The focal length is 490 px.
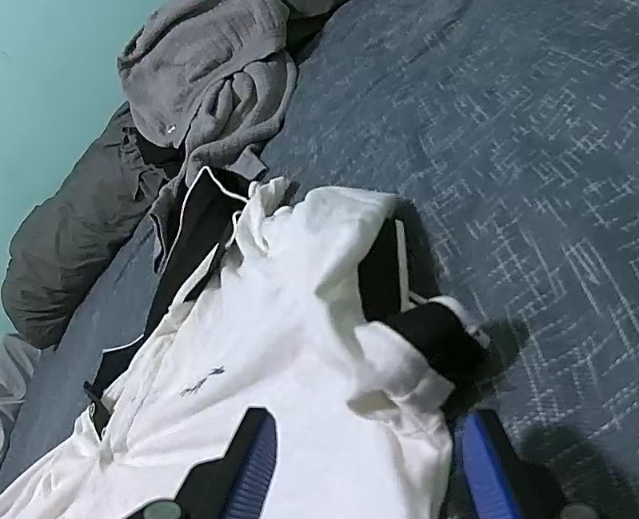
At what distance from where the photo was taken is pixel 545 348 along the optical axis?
13.6cm

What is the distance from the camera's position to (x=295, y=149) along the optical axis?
457 mm

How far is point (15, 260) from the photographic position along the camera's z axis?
1.05 m

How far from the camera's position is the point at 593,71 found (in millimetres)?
184

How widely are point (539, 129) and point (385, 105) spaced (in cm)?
17.3

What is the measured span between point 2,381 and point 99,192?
776 millimetres

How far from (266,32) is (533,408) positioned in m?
0.68

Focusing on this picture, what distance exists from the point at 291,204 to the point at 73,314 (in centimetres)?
90.7

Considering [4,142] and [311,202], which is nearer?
[311,202]

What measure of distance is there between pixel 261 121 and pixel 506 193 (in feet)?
1.51

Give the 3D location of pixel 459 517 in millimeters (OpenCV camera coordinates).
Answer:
(40, 76, 126)

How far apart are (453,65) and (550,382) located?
240 mm

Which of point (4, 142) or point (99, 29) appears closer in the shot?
point (99, 29)

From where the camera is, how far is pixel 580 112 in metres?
0.18

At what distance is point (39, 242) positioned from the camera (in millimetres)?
1014

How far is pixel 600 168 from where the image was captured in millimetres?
155

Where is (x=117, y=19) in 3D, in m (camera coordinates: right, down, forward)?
(-0.487, -0.567, 0.989)

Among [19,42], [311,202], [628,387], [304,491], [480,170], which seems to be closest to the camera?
[628,387]

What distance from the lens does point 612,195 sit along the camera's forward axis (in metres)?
0.14

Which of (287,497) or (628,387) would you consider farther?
(287,497)

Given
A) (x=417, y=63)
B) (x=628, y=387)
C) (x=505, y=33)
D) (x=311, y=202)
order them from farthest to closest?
(x=417, y=63) → (x=505, y=33) → (x=311, y=202) → (x=628, y=387)

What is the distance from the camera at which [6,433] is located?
1.10 m

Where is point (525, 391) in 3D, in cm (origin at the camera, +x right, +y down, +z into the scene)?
(6.1, 3.9, 13.3)
